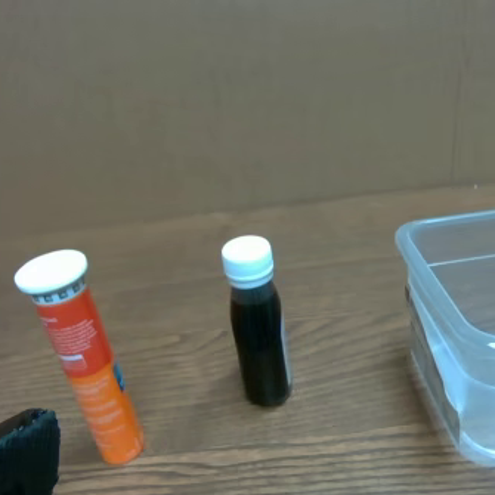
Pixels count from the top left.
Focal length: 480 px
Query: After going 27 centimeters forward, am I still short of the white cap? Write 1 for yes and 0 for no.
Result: 0
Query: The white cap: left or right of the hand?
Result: left
